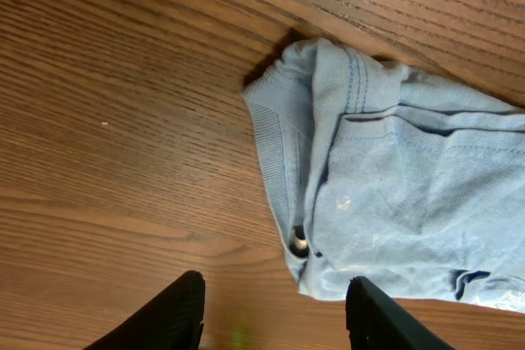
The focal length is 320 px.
1. In this picture, the cloth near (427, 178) is left of the gripper or right? Tell me briefly.
Easy: right.
